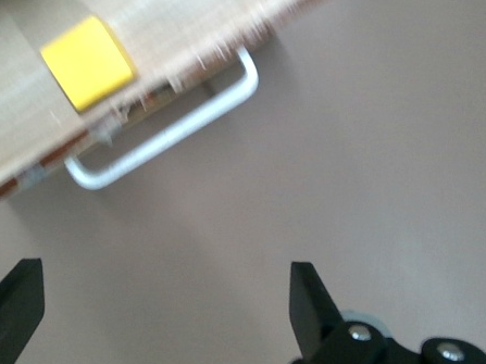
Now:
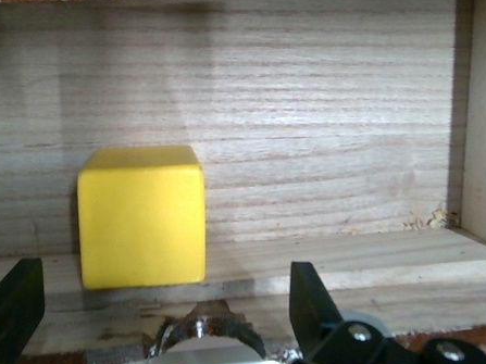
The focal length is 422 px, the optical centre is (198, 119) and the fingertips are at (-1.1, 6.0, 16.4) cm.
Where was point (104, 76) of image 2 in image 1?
[39, 11]
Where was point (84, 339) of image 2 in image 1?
[86, 128]
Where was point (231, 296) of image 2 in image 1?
[156, 77]
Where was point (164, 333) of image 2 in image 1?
[123, 104]
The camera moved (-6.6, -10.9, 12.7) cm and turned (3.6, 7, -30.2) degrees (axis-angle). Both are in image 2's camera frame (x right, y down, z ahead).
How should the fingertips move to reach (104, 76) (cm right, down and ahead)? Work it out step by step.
In image 1: (39, 11)
Lens distortion: small
Corrected for the turn = (39, 11) rotated by (-3.6, -7, 30.2) degrees = (56, -46)
Disparity in y = -46 - 76 = -122 px
Pixels from centre = -46 - 119 = -165 px
Depth = (focal length × move down - pixels from centre × move ahead) / disparity = (422 × (-10.9) - (-165) × 12.7) / (-122) = (-4599.8 - (-2095.5)) / (-122) = -2504.3 / (-122) = 20.5 cm
Right of the camera = (x - centre x) × depth / focal length = (104 - 198) × 20.5 / 422 = -4.6 cm
Down from the camera = (y - centre y) × depth / focal length = (76 - 119) × 20.5 / 422 = -2.1 cm
From the fingertips = (right, down, depth) - fingertips = (-4.6, -2.1, 20.5) - (-1.1, 6.0, 16.4) = (-3.5, -8.1, 4.1) cm
Between the fingers? no
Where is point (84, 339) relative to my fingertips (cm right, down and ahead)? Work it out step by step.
In image 1: (86, 128)
Lens distortion: small
Corrected for the turn = (86, 128) rotated by (-3.6, -7, 30.2) degrees = (36, 81)
Disparity in y = 81 - 339 = -258 px
Pixels from centre = 81 - 119 = -38 px
Depth = (focal length × move down - pixels from centre × move ahead) / disparity = (422 × (-10.9) - (-38) × 12.7) / (-258) = (-4599.8 - (-482.6)) / (-258) = -4117.2 / (-258) = 16.0 cm
Right of the camera ≈ -4.4 cm
Down from the camera ≈ 8.5 cm
From the fingertips = (right, down, depth) - fingertips = (-4.4, 8.5, 16.0) - (-1.1, 6.0, 16.4) = (-3.3, 2.5, -0.4) cm
Between the fingers? no
